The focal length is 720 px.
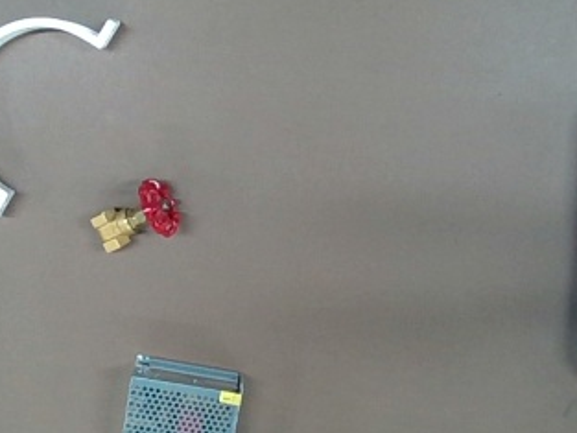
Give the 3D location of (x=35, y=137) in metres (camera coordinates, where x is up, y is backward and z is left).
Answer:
(0.070, -0.610, 0.223)

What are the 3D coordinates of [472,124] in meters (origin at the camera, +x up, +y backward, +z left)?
(0.080, -0.644, -0.157)

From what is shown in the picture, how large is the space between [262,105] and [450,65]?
0.164 meters

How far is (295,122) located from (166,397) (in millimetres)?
266

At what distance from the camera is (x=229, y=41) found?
2.014ft

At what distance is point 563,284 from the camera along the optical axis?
0.674 meters

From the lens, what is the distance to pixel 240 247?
0.641 meters

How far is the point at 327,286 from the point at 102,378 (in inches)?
8.85

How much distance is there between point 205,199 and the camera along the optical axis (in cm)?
63.2

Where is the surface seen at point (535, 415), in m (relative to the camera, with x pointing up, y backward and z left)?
(-0.185, -0.691, -0.227)

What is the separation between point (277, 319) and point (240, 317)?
0.034m

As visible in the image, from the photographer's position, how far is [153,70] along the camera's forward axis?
2.006 feet

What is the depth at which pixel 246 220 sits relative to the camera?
0.638 m

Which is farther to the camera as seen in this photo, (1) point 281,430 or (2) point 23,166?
(1) point 281,430

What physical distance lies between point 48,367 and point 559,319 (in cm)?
47.0

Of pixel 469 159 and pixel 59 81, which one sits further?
pixel 469 159

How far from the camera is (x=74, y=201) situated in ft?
2.040

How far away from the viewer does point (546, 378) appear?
68.6cm

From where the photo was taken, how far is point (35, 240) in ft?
2.047

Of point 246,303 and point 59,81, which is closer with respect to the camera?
point 59,81

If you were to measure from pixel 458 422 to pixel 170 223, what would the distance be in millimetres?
329
